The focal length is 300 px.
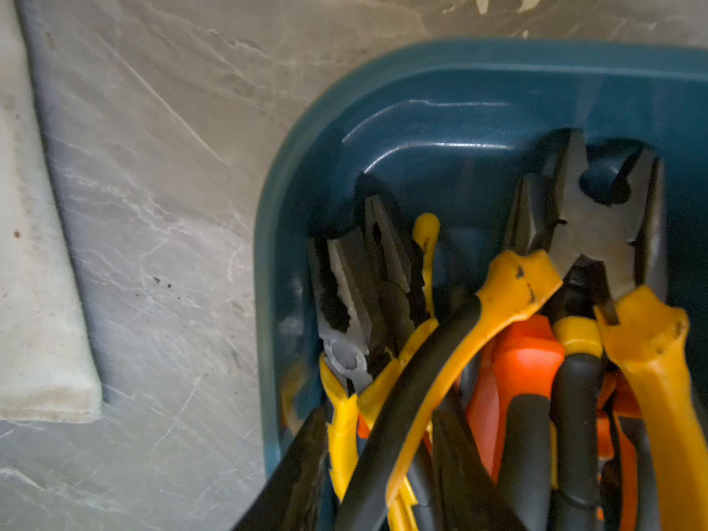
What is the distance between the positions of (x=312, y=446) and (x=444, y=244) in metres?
0.095

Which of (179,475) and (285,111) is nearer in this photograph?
(285,111)

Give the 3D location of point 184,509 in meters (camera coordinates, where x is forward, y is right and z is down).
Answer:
(0.216, -0.114, 0.155)

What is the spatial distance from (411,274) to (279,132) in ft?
0.265

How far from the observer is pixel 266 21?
11.7 centimetres

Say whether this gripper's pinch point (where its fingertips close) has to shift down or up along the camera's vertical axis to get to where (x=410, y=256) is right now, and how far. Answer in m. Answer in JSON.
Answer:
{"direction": "up", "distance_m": 0.051}

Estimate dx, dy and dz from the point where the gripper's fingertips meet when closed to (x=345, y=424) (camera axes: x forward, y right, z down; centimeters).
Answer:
(2.6, -1.0, 1.2)

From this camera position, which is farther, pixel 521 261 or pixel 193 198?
pixel 193 198

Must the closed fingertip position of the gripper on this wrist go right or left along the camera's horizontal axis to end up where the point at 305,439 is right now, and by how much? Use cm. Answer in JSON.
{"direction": "left", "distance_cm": 2.0}

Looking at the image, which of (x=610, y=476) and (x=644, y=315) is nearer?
(x=644, y=315)

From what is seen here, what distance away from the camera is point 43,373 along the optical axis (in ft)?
0.577

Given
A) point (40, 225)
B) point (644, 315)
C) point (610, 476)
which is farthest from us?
point (40, 225)

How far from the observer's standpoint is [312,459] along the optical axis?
0.261 feet

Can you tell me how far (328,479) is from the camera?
0.125 m

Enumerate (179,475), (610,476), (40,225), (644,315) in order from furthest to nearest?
(179,475), (40,225), (610,476), (644,315)

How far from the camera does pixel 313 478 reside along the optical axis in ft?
0.259

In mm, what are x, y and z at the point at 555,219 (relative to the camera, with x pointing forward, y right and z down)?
(101, 72, -16)

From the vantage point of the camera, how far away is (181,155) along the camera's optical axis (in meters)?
0.137

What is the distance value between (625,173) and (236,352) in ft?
0.641

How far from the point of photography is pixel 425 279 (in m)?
0.127

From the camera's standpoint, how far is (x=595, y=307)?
10.2 centimetres

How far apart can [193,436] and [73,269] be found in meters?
0.111

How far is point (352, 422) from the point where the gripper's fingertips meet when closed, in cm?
2.9

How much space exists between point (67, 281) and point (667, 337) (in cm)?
25.0

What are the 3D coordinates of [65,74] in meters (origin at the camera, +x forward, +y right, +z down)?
(0.131, -0.121, -0.075)

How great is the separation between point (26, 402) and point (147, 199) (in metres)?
0.140

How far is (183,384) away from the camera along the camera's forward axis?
7.08 inches
